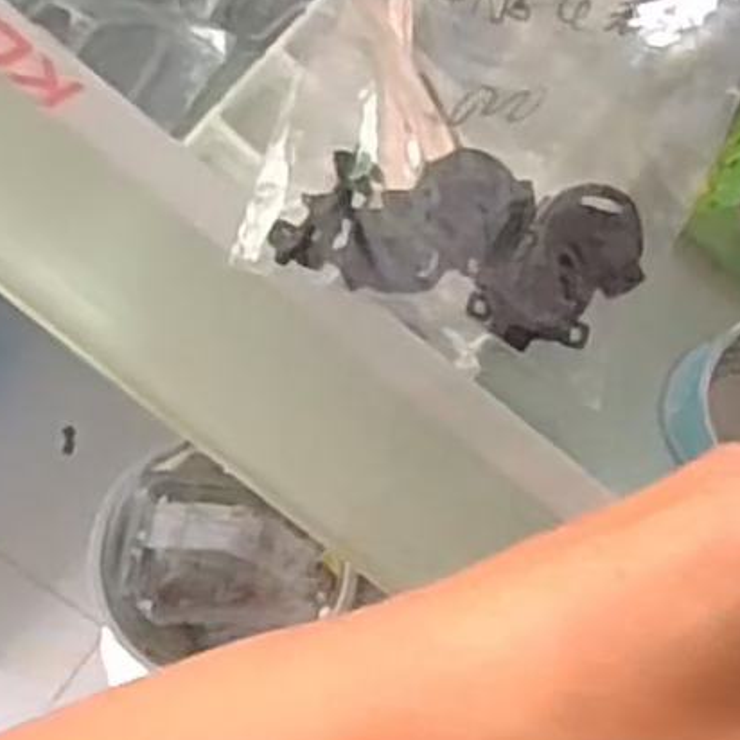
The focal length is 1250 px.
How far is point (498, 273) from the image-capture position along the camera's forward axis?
34.3cm

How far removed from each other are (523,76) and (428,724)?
233 mm

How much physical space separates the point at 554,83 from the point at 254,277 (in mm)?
100

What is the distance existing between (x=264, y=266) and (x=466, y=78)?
0.08m

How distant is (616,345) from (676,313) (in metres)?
0.04

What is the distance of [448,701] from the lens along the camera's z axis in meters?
0.17

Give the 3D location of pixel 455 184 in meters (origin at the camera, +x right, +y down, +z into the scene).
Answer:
(0.024, -0.051, 0.353)

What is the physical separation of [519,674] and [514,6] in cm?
24.4

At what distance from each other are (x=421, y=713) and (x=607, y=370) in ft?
1.71

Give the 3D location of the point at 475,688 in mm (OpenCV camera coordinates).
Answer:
(14, 44, 168)

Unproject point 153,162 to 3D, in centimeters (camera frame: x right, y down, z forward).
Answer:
(-6.0, -5.8, 38.2)

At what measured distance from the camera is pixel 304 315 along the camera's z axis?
0.37 m

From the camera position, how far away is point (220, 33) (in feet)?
2.11

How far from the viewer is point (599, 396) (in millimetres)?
672

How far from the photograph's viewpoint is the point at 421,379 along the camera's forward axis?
0.38 m

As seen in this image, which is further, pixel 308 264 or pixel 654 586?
pixel 308 264

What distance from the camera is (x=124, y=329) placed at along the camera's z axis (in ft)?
1.23

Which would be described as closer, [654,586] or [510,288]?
[654,586]

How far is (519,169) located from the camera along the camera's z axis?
351mm

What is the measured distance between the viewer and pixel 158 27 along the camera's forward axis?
654 millimetres

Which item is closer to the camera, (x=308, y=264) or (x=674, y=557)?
(x=674, y=557)
